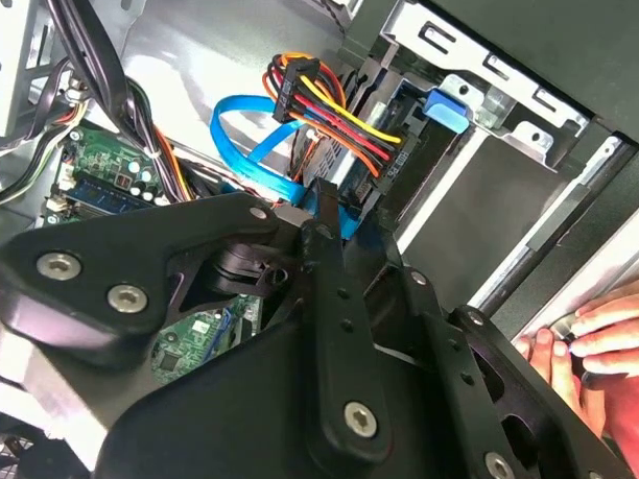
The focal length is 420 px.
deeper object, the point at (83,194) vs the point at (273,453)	point at (83,194)
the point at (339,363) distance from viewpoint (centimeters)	7
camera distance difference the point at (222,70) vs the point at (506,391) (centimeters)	18
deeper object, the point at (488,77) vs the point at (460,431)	point at (488,77)
